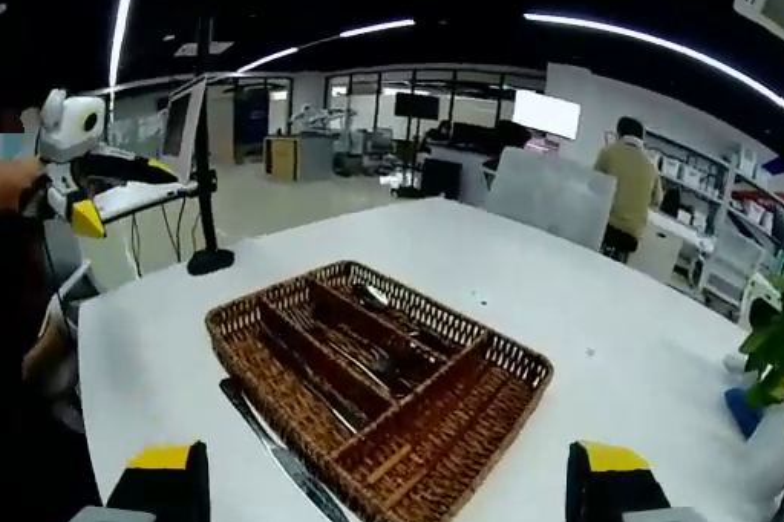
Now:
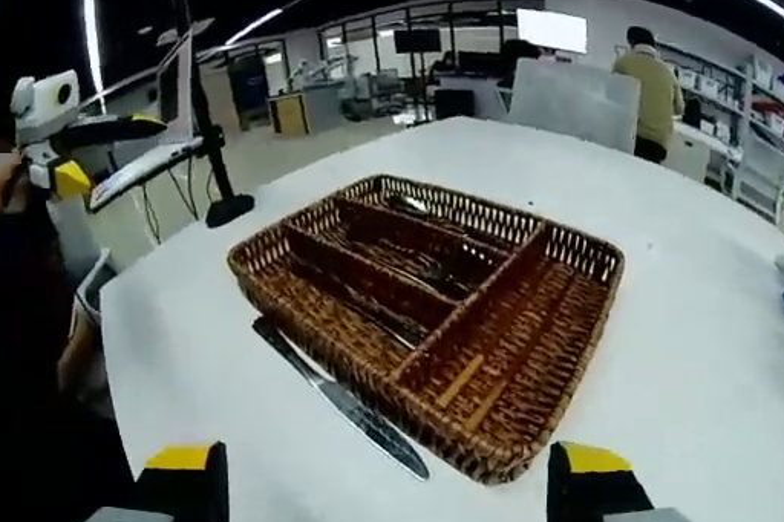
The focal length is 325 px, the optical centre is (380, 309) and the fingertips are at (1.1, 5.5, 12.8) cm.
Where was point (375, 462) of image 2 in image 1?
[311, 518]
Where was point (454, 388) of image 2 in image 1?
[382, 469]
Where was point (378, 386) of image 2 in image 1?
[320, 461]
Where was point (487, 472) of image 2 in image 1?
out of view
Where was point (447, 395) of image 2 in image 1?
[376, 474]
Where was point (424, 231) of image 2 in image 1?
[379, 327]
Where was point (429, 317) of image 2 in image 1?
[370, 407]
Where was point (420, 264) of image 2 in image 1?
[371, 355]
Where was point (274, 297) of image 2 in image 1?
[243, 369]
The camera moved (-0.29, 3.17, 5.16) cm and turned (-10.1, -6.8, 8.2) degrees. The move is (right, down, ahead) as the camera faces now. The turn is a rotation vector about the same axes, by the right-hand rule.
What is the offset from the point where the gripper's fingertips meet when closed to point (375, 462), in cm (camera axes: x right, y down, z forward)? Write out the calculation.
Same point in image 1: (311, 518)
Lens distortion: too large to triangulate
Depth by eye ≈ 20.0 cm
Right of the camera ≈ -0.3 cm
Down from the camera ≈ 10.3 cm
Offset = (right, down, depth) − fingertips = (-0.3, 10.3, 20.0) − (1.1, 5.5, 12.8) = (-1.4, 4.8, 7.2) cm
Between the fingers? no
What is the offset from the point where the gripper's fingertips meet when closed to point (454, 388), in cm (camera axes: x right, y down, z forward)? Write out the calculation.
Same point in image 1: (382, 469)
Lens distortion: small
Corrected for the turn = (382, 469) rotated by (10.1, 6.8, -8.2) degrees = (437, 400)
Shift in x = 437 − 454 = -17 px
Pixels from centre = 437 − 380 = 57 px
Depth = (focal length × move right − pixels from centre × move ahead) ÷ shift = (325 × (-0.29) − 57 × 5.16) ÷ (-17) = (-94.25 − 294.12) ÷ (-17) = -388.37 ÷ (-17) = 22.8 cm
Right of the camera ≈ 5.4 cm
Down from the camera ≈ 5.7 cm
Offset = (right, down, depth) − fingertips = (5.4, 5.7, 22.8) − (1.1, 5.5, 12.8) = (4.3, 0.2, 10.0) cm
Between the fingers? no
